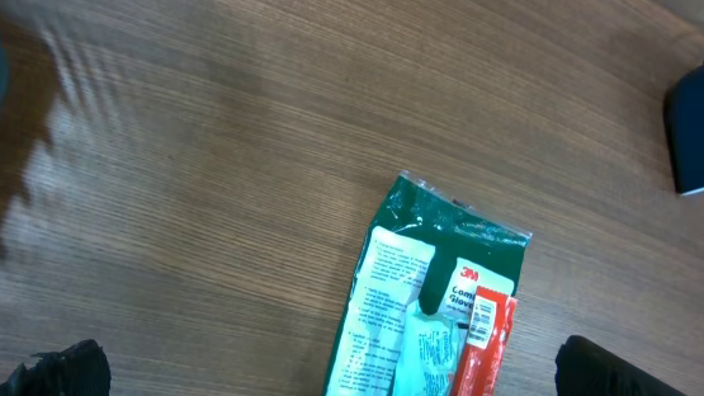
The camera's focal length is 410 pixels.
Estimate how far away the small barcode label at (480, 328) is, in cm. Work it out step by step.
Physical size ≈ 3.1 cm
Edges: (477, 346), (486, 300)
Size in pixels = √((486 − 477)² + (346 − 300)²) = 47 px
Distance from the camera = focal length × physical size / size in pixels = 410 × 3.1 / 47 = 27.0 cm
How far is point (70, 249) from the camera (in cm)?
25.7
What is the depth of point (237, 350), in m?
0.281
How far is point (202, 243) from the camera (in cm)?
27.9
